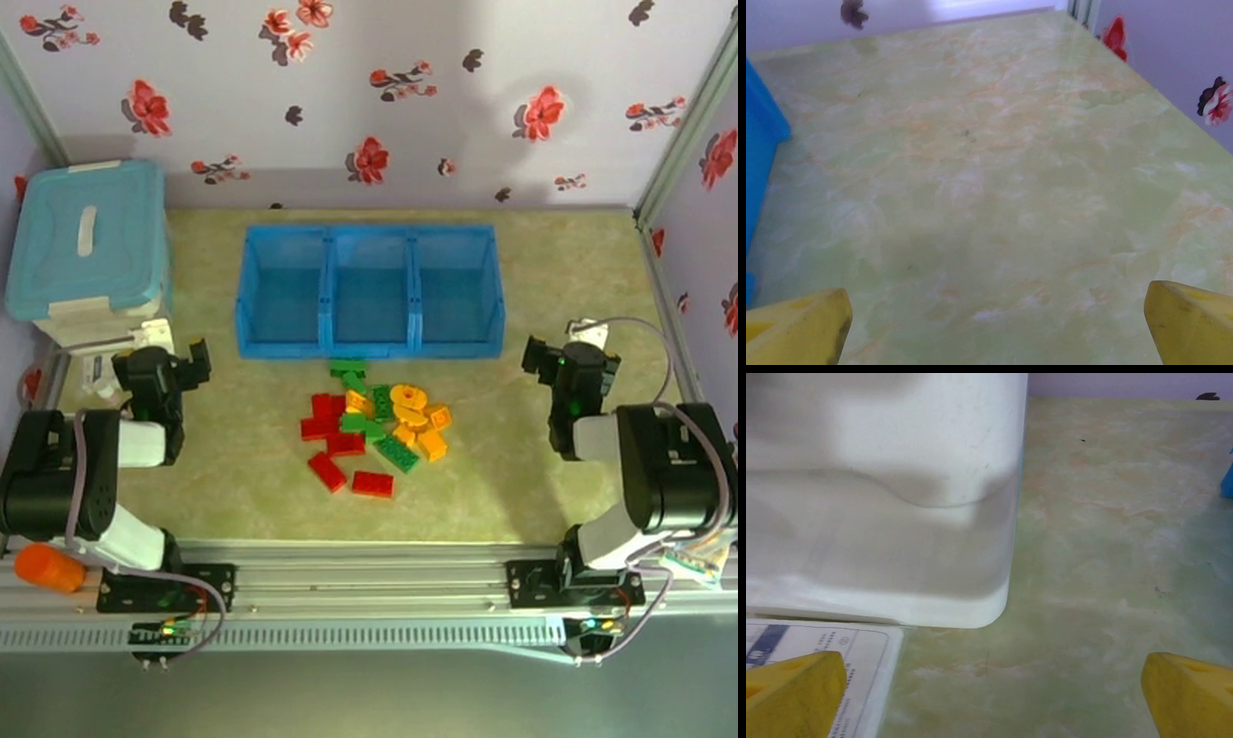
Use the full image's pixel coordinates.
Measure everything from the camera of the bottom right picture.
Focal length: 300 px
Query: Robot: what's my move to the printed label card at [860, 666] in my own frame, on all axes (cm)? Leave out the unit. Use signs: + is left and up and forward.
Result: (6.8, -5.1, 3.5)
